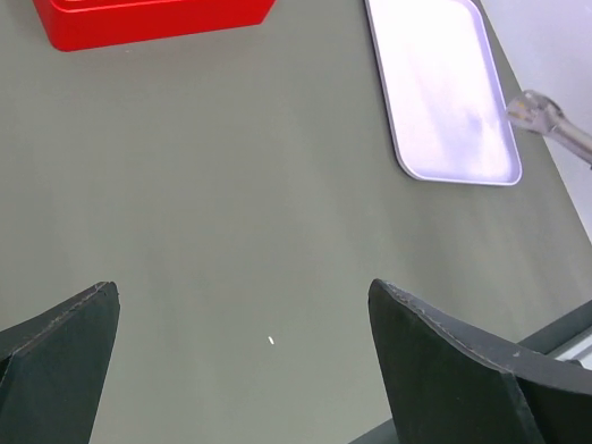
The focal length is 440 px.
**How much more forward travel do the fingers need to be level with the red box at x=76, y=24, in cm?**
Approximately 30.4 centimetres.

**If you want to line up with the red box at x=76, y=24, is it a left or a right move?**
Left.

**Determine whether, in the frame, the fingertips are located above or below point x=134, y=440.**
Above.

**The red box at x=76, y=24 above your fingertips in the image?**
Yes.

